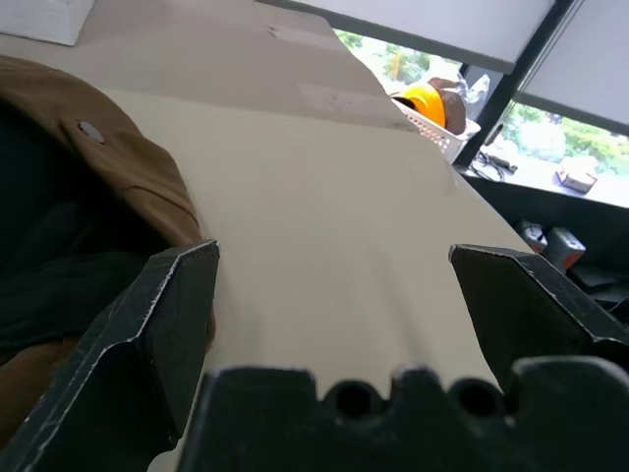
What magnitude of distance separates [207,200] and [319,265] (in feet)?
0.259

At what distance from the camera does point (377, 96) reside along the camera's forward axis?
0.501 m

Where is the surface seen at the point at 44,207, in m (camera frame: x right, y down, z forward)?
(-0.106, -0.011, 0.155)

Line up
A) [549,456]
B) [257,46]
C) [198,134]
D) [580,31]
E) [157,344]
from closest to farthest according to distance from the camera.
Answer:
[549,456], [157,344], [198,134], [257,46], [580,31]

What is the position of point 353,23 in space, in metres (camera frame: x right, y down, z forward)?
(0.103, -0.495, 0.896)

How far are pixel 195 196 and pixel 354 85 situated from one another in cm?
34.6

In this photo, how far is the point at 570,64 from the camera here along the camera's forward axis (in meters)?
1.032

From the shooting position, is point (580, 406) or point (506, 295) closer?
point (580, 406)

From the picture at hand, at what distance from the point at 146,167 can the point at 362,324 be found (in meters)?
0.132

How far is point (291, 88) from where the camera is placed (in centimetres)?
42.5

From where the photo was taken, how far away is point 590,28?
981mm

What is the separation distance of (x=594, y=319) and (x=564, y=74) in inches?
49.91

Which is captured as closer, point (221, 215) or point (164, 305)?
point (164, 305)

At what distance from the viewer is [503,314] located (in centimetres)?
8.0

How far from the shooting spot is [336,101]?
0.439 m

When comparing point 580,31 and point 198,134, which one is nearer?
point 198,134

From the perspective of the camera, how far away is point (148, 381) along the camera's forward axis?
0.201 feet

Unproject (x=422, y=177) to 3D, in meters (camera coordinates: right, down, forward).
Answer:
(0.106, -0.054, 0.363)

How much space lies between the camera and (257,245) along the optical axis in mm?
219

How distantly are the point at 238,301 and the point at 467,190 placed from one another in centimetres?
27.5

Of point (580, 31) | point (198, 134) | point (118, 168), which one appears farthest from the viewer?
point (580, 31)

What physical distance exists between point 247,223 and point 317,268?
0.166ft

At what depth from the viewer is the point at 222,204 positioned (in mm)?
237
